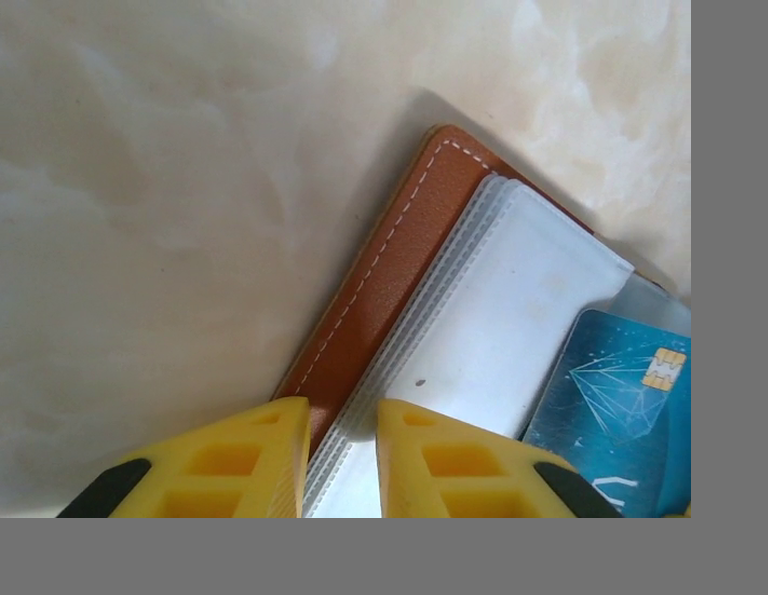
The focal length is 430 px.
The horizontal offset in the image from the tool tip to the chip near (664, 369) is 8.9cm right.
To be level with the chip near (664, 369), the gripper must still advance 2.2cm.
